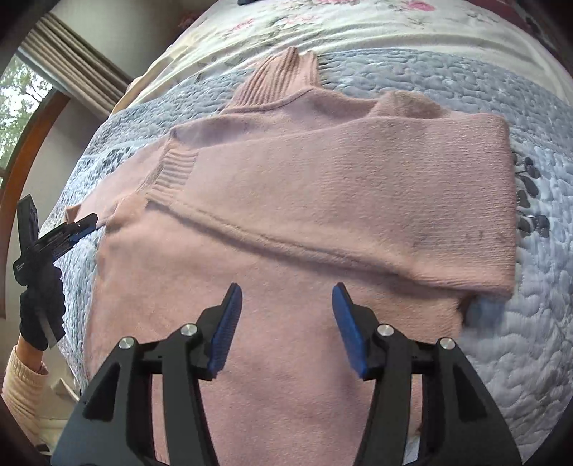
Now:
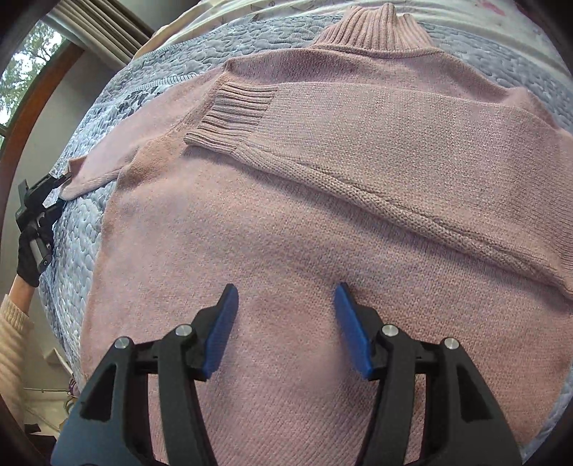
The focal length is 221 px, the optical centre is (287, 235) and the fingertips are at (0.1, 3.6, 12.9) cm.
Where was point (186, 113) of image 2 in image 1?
[147, 175]
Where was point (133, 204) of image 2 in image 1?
[117, 244]
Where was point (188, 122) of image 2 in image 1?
[148, 182]
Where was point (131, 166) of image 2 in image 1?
[114, 215]
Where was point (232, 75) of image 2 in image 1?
[175, 141]
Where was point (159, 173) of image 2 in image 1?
[131, 221]
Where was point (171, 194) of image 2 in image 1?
[138, 235]
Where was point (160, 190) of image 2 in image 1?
[132, 234]
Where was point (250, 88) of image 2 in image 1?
[183, 154]
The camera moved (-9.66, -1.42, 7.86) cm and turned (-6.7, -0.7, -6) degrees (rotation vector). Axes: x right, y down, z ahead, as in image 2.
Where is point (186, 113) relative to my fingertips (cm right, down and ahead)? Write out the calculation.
Same point in image 1: (147, 175)
Lens distortion: too large to triangulate
Estimated depth ≈ 21.2 cm
Right of the camera ≈ -12.1 cm
Down from the camera ≈ -14.5 cm
Offset = (right, down, depth) − fingertips = (-12.1, -14.5, 21.2) − (0.1, 3.6, 12.9) = (-12.2, -18.1, 8.3) cm
Between the fingers? no
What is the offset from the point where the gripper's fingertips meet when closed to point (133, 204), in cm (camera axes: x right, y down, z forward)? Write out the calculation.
Same point in image 1: (117, 244)
Lens distortion: too large to triangulate
Estimated depth ≈ 18.0 cm
Right of the camera ≈ -15.5 cm
Down from the camera ≈ -3.1 cm
Offset = (right, down, depth) − fingertips = (-15.5, -3.1, 18.0) − (0.1, 3.6, 12.9) = (-15.6, -6.7, 5.1) cm
Between the fingers? no
